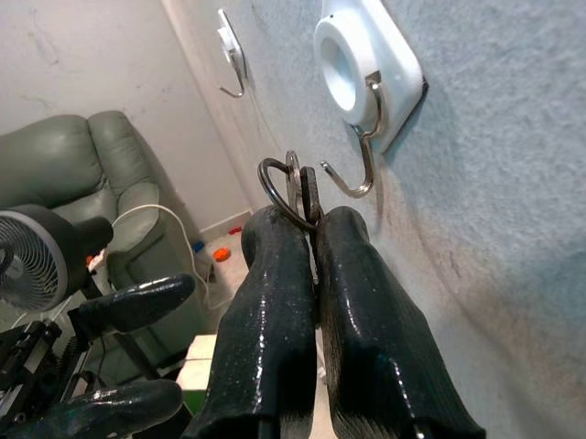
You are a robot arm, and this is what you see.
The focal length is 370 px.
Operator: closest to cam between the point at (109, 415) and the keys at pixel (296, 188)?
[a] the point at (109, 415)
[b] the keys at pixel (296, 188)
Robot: b
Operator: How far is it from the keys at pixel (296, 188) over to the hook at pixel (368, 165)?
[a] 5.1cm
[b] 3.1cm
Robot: b
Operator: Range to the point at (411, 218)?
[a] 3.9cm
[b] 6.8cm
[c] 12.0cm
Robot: c
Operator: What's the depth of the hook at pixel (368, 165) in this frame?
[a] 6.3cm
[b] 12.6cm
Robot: b
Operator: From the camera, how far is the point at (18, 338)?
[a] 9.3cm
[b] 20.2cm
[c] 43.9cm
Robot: b
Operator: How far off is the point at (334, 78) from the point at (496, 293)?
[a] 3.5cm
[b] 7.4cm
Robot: b
